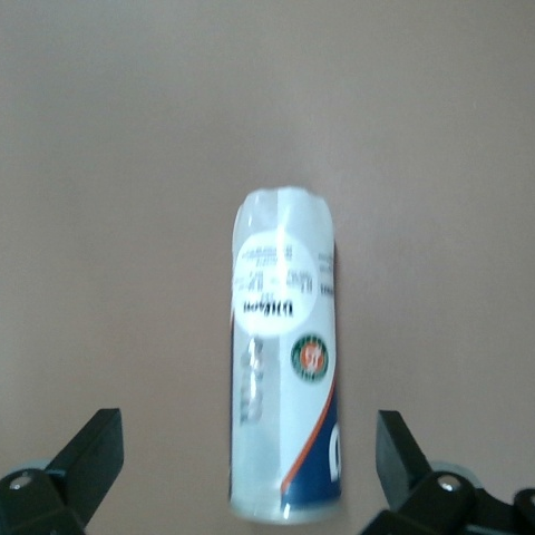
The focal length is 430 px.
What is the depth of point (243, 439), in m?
0.274
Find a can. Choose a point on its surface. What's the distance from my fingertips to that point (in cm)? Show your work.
Where the fingertips would meet: pixel (249, 435), depth ≈ 16.4 cm
Can: pixel (284, 482), depth ≈ 26.1 cm
Forward = object depth − fingertip depth = 26.1 − 16.4 = 9.7 cm
Right of the fingertips ≈ 1.5 cm
Down from the fingertips ≈ 6.5 cm
Straight-line distance = √(forward² + right² + down²) = √(9.7² + 1.5² + 6.5²) = 11.8 cm
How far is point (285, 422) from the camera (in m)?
0.267
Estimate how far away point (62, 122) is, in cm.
44.1
